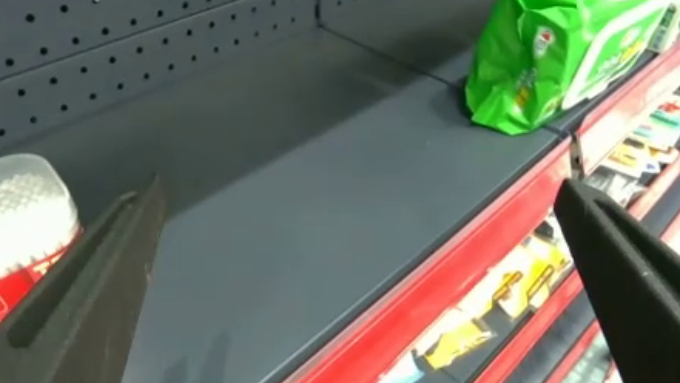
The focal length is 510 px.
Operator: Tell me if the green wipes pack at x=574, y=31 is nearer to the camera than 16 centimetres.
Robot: Nope
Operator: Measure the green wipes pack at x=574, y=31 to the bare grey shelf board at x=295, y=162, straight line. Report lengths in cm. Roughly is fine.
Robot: 21
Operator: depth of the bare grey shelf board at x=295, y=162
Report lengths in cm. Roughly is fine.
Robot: 39
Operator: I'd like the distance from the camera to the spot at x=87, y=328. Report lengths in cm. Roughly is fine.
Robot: 8
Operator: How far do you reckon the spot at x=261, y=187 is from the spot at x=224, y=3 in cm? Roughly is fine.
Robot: 22
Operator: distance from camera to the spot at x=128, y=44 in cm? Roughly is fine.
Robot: 43
